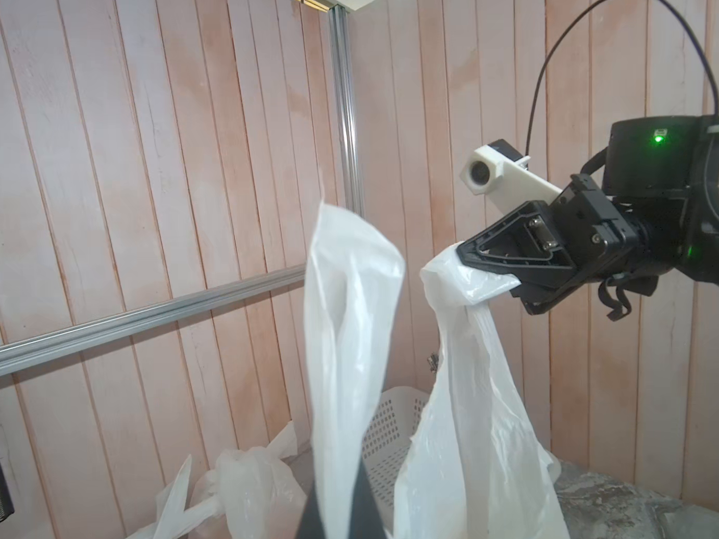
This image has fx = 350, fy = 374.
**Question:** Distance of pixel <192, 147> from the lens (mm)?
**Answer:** 609 millimetres.

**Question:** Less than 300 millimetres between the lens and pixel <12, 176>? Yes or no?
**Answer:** No.

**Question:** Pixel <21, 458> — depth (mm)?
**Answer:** 428 millimetres.

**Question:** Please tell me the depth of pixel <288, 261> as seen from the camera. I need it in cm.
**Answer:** 78.2 centimetres.

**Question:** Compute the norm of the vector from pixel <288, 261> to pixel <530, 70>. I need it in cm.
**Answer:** 59.0 centimetres.

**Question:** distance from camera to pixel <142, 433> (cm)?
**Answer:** 55.4 centimetres.

